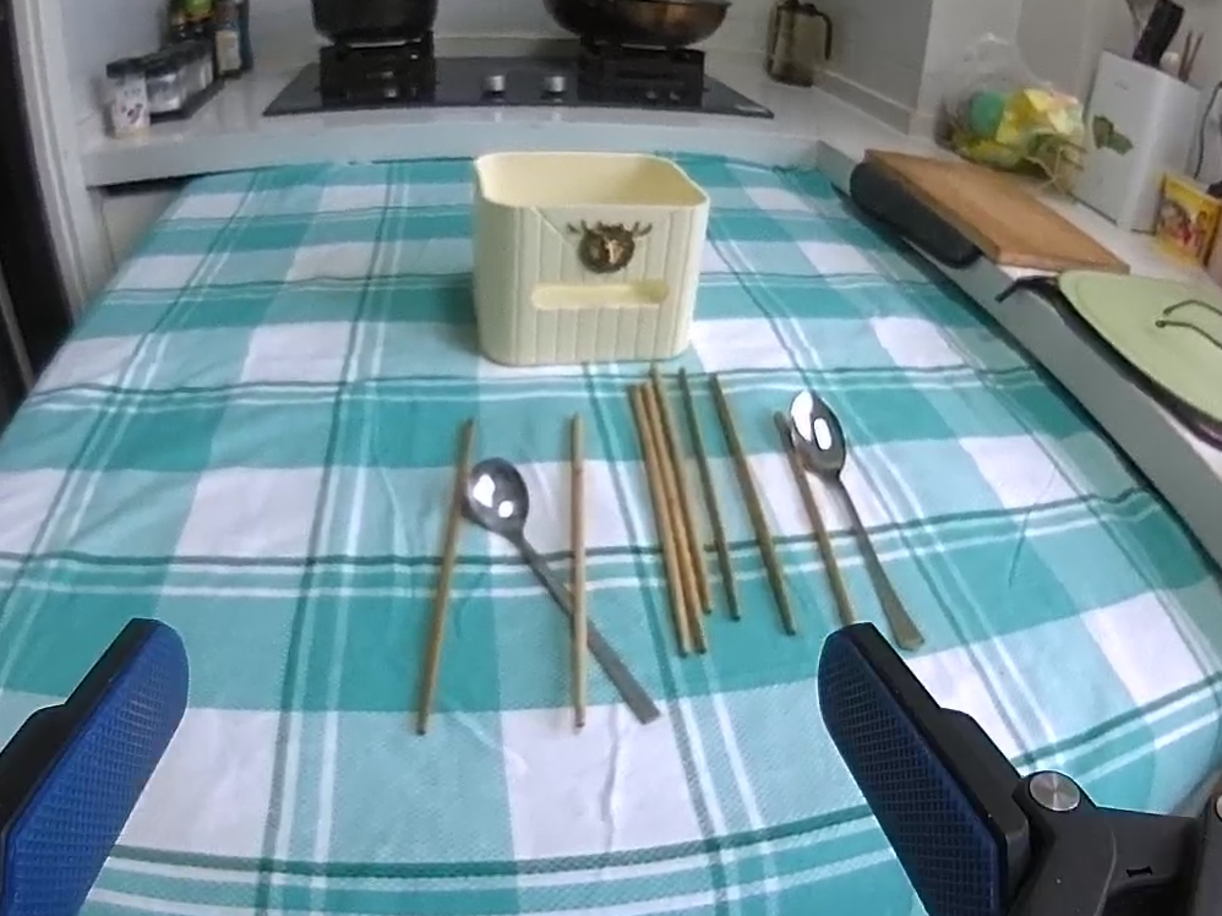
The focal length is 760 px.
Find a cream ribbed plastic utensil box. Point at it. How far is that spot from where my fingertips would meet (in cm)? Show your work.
Where the fingertips would meet: pixel (496, 610), depth ≈ 13.1 cm
Cream ribbed plastic utensil box: pixel (589, 245), depth ≈ 49.7 cm
Forward = object depth - fingertip depth = 49.7 - 13.1 = 36.6 cm
Right of the fingertips ≈ 6.1 cm
Down from the fingertips ≈ -14.7 cm
Total distance = √(forward² + right² + down²) = √(36.6² + 6.1² + (-14.7)²) = 39.9 cm
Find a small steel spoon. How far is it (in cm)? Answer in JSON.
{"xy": [820, 439], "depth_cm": 45.7}
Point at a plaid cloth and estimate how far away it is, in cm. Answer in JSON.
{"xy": [501, 898], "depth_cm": 24.2}
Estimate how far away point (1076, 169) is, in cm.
81.6
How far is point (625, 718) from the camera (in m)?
0.313
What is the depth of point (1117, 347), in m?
0.457
